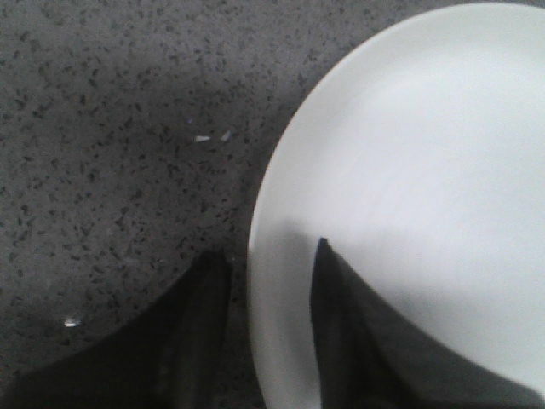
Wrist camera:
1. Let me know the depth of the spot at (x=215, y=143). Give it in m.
0.144
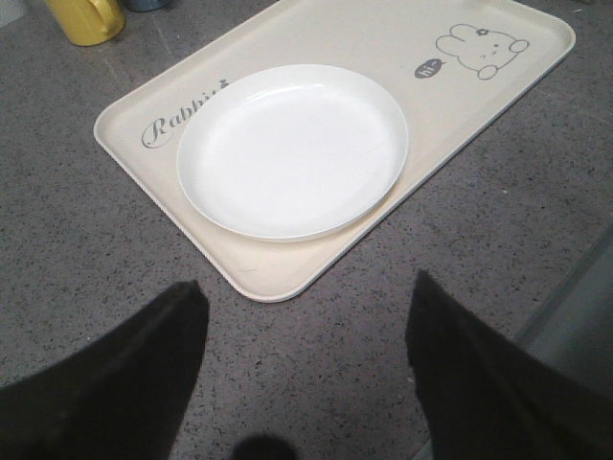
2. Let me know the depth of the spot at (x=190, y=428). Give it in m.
0.275
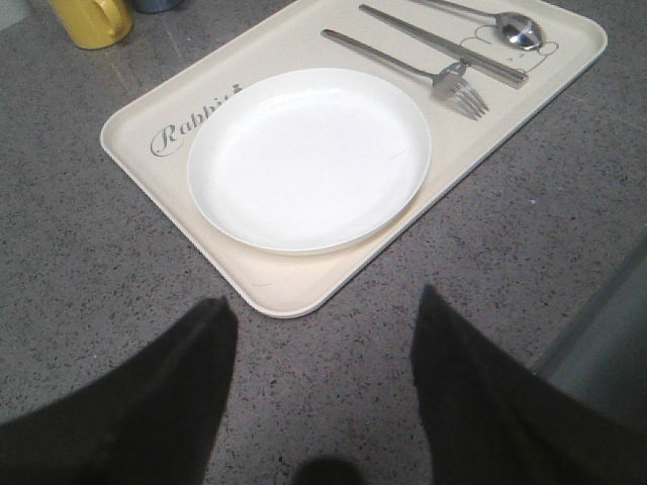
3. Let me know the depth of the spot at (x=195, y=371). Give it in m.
0.094
